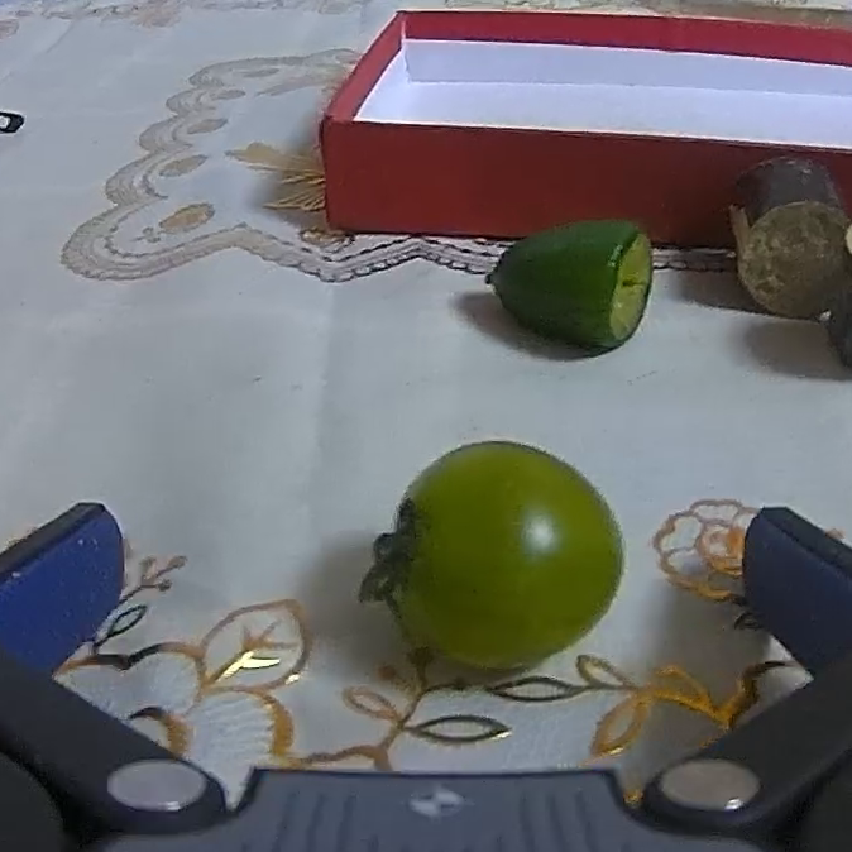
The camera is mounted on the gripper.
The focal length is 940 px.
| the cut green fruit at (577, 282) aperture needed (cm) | 3.8 |
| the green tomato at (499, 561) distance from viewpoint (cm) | 12.4 |
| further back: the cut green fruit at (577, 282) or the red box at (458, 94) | red box |
